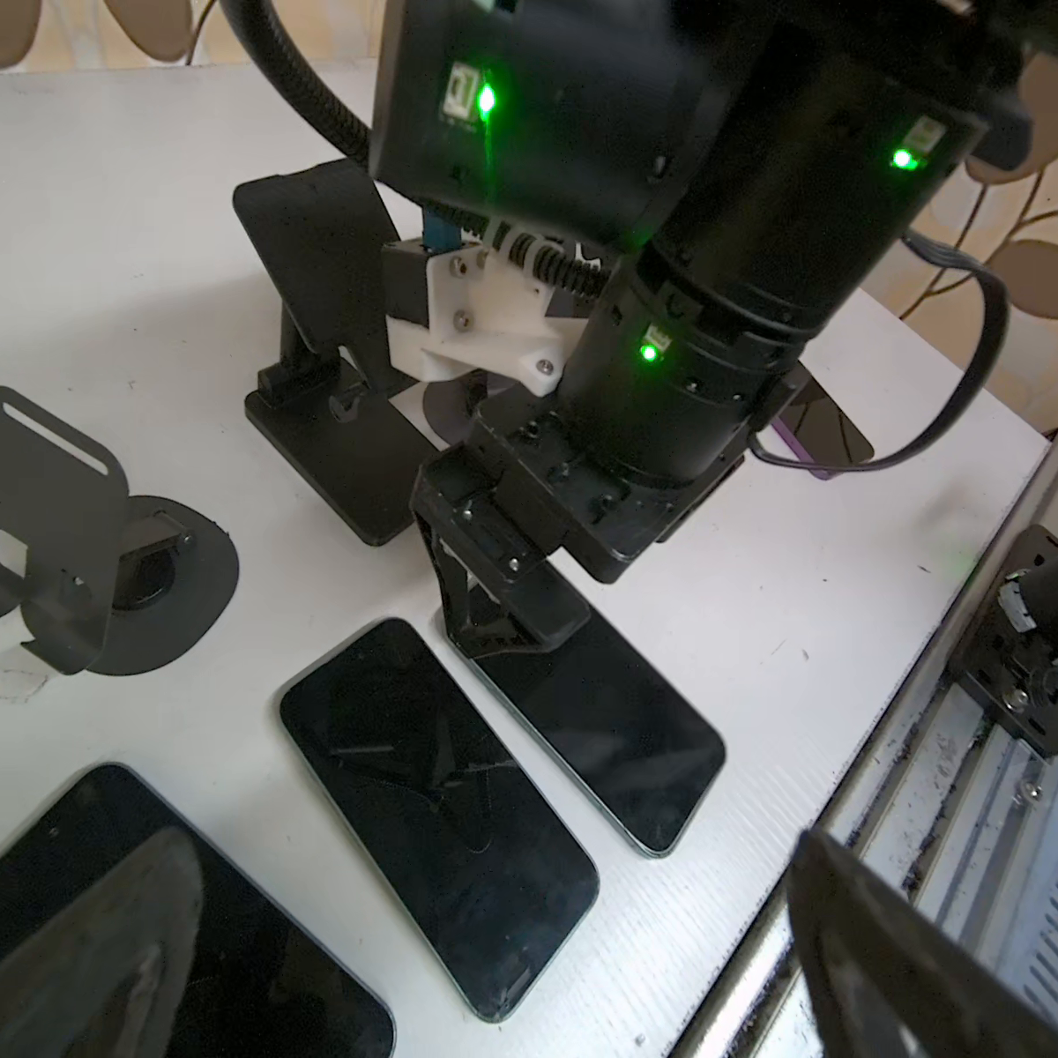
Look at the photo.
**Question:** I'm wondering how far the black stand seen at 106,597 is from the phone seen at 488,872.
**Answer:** 0.178 m

